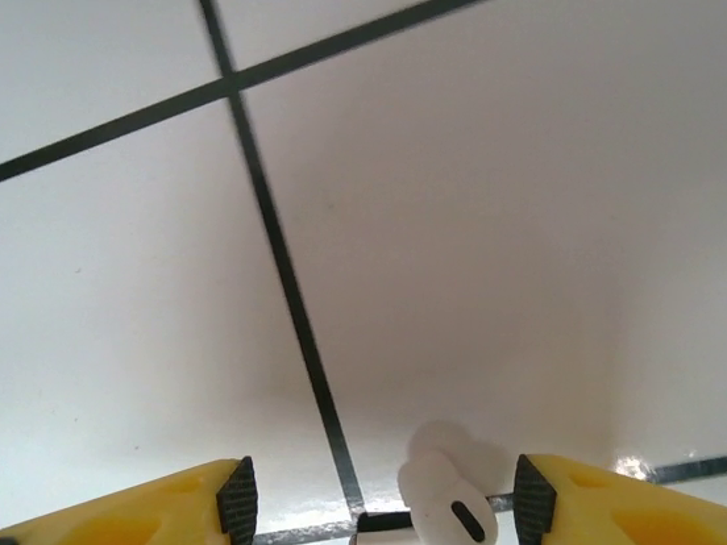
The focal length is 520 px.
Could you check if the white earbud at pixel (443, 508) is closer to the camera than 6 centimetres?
No.
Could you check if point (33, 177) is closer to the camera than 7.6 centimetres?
No.
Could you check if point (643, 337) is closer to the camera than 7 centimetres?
No.
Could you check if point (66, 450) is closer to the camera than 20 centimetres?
Yes.
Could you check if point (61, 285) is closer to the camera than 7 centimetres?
No.
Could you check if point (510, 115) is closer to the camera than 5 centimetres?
No.
